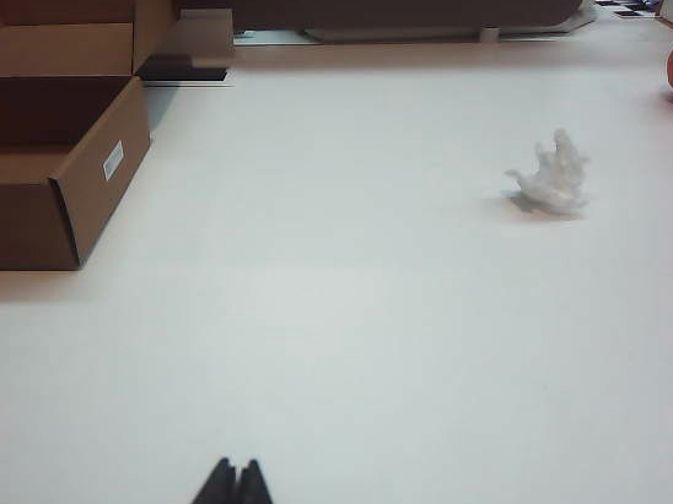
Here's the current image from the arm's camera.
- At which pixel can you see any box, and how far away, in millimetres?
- [16, 169], 453 mm
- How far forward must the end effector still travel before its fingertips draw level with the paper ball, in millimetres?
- approximately 305 mm
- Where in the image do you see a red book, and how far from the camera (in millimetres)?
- no red book in view
